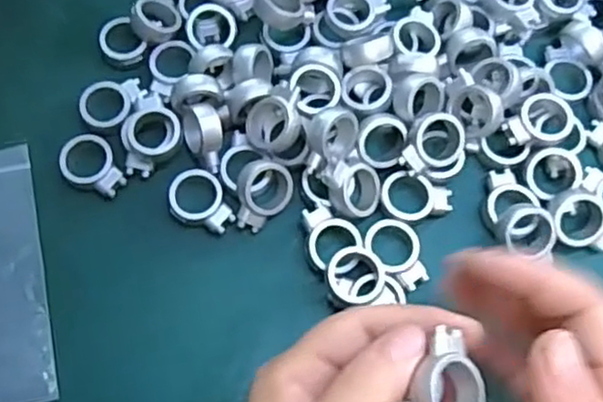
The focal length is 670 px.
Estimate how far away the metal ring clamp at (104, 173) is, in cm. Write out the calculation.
Edge pixels: (60, 173), (122, 173)
Physical span ≈ 3.0 cm
Span in pixels = 122 − 60 = 62 px
Depth = focal length × physical span ÷ span in pixels = 670 × 3.0 ÷ 62 = 32.4 cm
